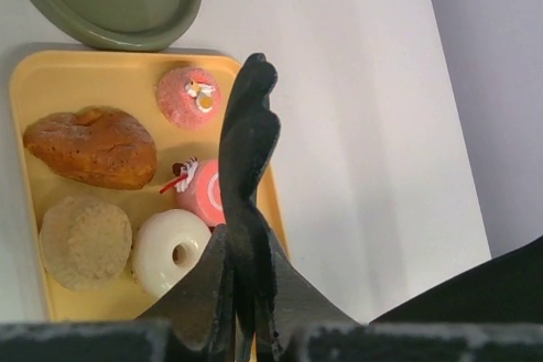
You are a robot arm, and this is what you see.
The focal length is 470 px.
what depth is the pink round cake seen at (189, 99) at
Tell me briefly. The pink round cake seen at (189, 99) has a depth from the camera of 39.3 cm.
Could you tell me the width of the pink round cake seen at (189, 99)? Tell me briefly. The real-world width of the pink round cake seen at (189, 99) is close to 5.2 cm.
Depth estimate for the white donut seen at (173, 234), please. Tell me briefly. From the lens, the white donut seen at (173, 234) is about 35.9 cm away.
